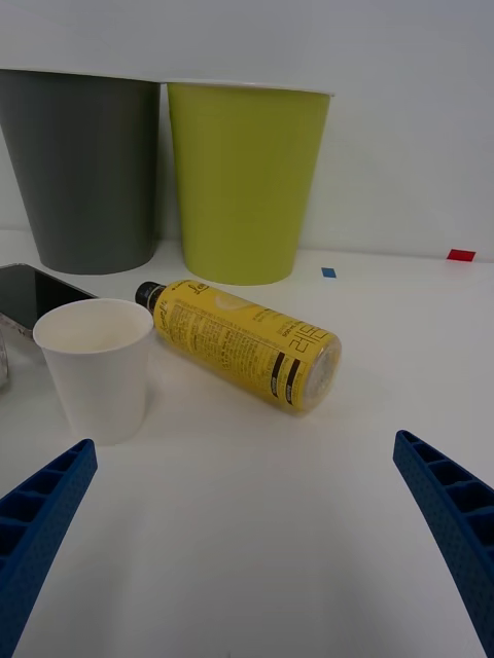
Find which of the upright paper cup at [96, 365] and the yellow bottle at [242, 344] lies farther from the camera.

The yellow bottle, by depth.

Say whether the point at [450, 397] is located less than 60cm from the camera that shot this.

yes

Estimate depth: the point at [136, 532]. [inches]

8.9in from the camera.

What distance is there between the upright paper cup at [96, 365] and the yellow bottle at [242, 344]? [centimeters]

Somewhere around 11.5cm.

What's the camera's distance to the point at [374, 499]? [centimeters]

25.5cm or so.

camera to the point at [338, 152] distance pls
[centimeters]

It's about 60.6cm away.

